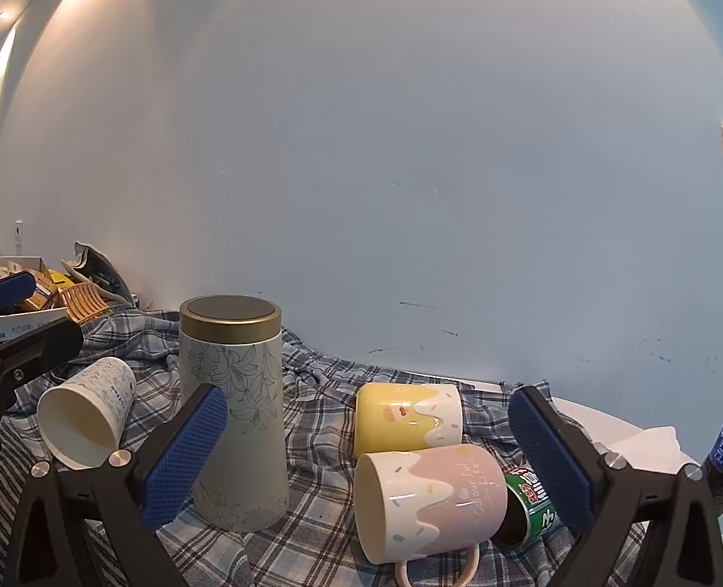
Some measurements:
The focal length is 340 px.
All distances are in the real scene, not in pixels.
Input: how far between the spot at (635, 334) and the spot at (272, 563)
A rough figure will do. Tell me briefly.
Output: ~638 mm
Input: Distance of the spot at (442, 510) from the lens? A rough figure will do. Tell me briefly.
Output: Somewhere near 169 mm.
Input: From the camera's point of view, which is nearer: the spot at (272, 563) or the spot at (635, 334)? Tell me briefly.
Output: The spot at (272, 563), I think.
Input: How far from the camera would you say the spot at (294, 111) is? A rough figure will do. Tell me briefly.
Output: It's roughly 501 mm from the lens.
